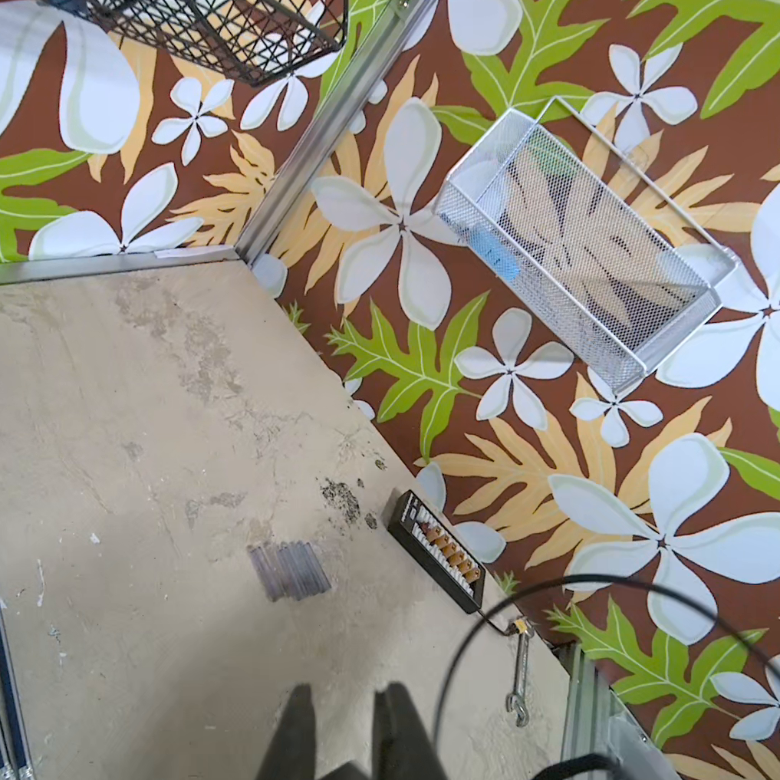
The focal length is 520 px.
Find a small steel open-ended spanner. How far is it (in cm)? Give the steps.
Pixel: (516, 708)
Edges: (516, 725), (520, 618)
Size in pixels = √((520 - 516)² + (725 - 618)²) = 107 px
Real size ≈ 12.4 cm
Depth = focal length · real size / size in pixels = 520 · 12.4 / 107 = 60.3 cm
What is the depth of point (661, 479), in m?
0.628
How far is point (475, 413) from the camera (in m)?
0.721
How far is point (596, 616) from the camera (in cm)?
72.0
